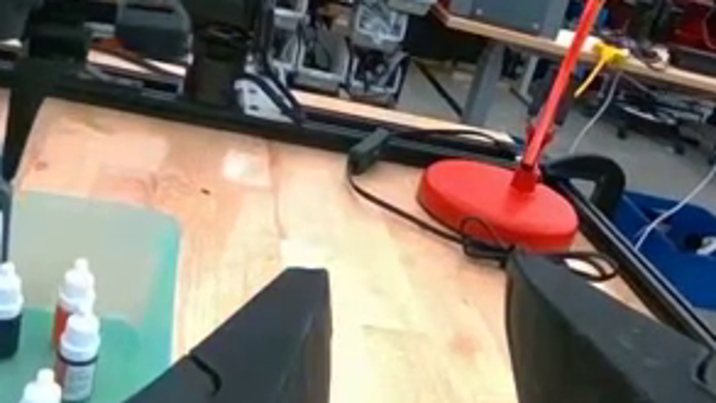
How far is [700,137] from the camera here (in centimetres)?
375.3

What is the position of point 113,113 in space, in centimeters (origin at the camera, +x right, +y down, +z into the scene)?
(-22.3, -8.0, 70.8)

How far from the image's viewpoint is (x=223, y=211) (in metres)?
0.591

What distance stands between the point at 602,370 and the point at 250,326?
35 mm

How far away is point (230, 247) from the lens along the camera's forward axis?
54.5 cm

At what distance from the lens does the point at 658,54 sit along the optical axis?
2602 millimetres

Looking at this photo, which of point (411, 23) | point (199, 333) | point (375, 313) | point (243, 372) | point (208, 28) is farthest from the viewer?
point (411, 23)

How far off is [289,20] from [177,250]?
6.185ft

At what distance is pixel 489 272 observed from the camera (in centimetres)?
61.9

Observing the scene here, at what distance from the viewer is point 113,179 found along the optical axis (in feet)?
1.932

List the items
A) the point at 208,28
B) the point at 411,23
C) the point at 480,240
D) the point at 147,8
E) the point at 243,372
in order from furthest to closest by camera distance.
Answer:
the point at 411,23
the point at 208,28
the point at 480,240
the point at 147,8
the point at 243,372

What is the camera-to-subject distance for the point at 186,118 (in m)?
0.730

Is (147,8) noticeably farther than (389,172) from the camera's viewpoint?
No

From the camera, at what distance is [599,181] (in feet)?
2.733

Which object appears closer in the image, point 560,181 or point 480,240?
point 480,240

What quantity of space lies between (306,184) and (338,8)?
1.655m

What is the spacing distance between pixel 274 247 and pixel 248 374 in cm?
49.5

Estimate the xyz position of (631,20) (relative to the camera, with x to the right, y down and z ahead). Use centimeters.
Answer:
(103.6, -68.8, 296.5)

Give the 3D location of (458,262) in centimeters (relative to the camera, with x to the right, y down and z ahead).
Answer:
(7.8, 4.7, 62.1)

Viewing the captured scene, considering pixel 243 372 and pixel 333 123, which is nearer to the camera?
pixel 243 372

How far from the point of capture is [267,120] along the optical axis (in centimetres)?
74.6

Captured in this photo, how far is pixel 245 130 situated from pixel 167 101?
0.077 meters

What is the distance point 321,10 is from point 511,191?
1672 millimetres
